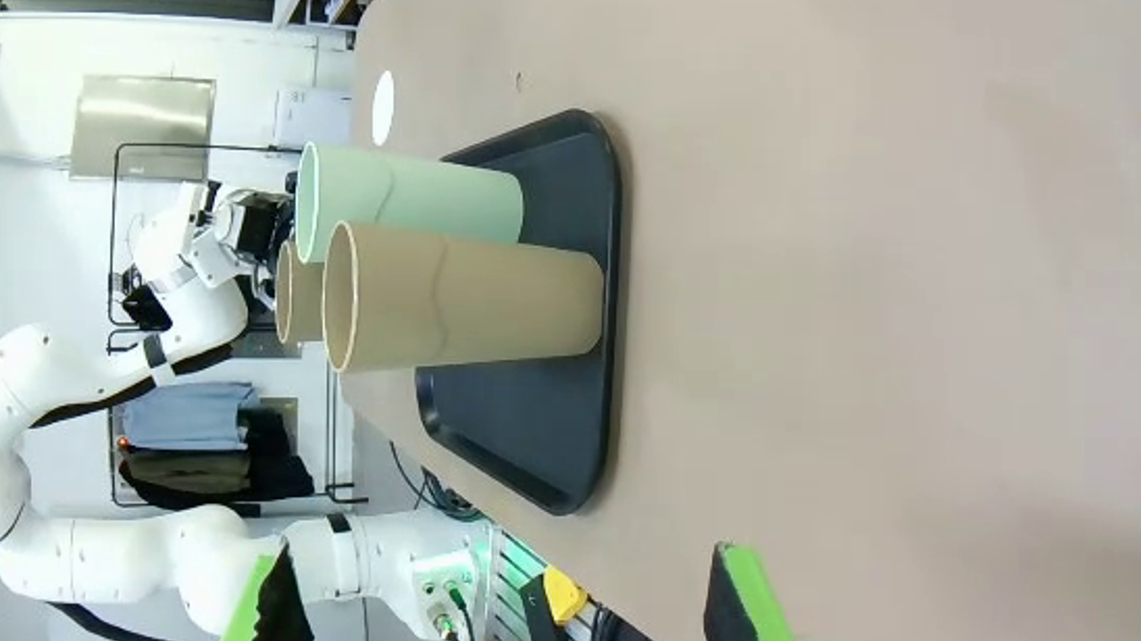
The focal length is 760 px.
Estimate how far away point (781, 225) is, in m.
0.322
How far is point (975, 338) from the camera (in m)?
0.232
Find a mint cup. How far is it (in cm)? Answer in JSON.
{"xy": [348, 186], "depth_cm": 48.5}
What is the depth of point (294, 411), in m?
4.307
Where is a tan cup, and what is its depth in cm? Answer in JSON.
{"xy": [413, 296], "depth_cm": 39.1}
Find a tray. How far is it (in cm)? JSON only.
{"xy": [529, 421], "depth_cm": 54.4}
